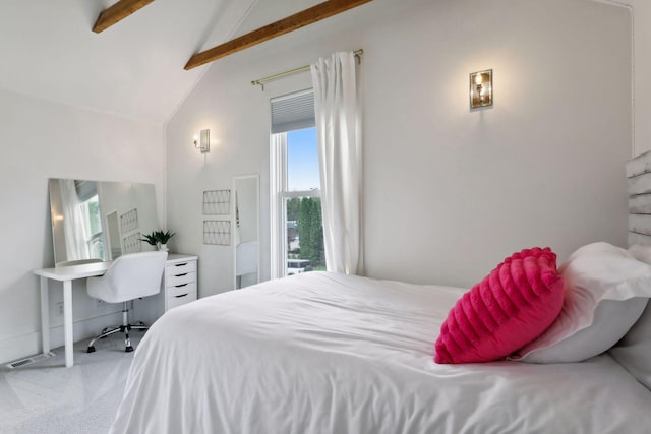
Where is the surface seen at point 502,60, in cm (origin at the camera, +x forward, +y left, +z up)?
(208, -110, 97)

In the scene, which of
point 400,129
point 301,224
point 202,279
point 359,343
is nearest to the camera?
point 359,343

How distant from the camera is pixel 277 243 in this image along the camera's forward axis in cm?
320

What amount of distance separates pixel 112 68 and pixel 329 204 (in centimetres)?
248

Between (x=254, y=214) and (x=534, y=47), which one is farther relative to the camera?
(x=254, y=214)

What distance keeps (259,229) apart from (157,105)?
6.29 feet

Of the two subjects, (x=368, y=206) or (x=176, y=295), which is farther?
(x=176, y=295)

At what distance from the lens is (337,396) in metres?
1.02

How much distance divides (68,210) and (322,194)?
245cm

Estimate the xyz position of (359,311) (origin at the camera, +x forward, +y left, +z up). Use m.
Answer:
(1.63, -0.17, -0.46)

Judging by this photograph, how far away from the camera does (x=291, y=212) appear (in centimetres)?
318

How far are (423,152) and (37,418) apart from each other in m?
2.94

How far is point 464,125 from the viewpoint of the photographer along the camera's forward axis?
7.25ft

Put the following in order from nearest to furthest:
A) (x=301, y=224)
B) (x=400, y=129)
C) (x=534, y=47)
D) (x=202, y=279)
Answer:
(x=534, y=47), (x=400, y=129), (x=301, y=224), (x=202, y=279)

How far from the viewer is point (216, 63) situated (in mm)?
3605

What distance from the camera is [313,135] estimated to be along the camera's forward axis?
3033 mm

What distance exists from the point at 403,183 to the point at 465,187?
43cm

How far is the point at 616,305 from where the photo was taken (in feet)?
2.87

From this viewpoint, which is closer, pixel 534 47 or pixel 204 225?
pixel 534 47

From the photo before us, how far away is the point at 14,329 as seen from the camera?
287 centimetres

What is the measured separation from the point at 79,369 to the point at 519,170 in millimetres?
3501

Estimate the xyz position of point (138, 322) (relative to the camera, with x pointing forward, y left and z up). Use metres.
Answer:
(3.75, 2.08, -1.18)

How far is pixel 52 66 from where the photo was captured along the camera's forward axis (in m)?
2.88
